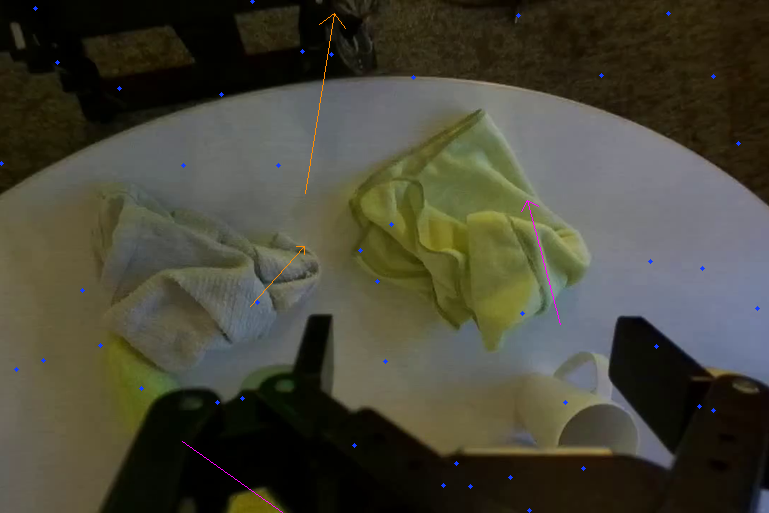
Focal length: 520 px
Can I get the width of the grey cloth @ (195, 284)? Best guess: 14.9 centimetres.
